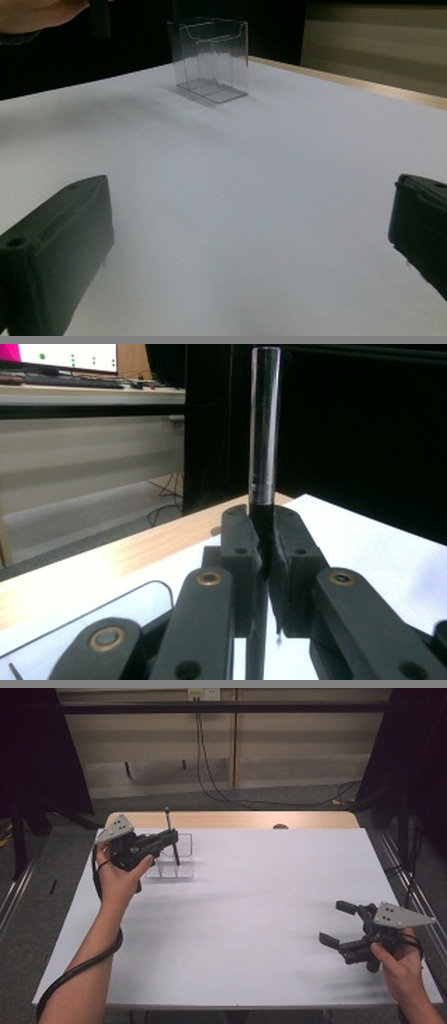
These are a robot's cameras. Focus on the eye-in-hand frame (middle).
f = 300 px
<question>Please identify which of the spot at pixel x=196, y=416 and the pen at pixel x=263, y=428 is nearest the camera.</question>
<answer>The pen at pixel x=263, y=428</answer>
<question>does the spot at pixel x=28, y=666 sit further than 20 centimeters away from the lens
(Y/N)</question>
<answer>N</answer>
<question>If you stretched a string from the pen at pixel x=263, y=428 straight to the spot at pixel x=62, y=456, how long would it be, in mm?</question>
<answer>1456 millimeters</answer>
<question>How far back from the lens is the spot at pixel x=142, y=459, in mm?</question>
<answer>1689 millimeters</answer>
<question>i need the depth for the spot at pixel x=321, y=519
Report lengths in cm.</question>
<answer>55.9 centimeters</answer>
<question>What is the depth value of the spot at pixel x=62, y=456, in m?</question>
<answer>1.335 meters</answer>
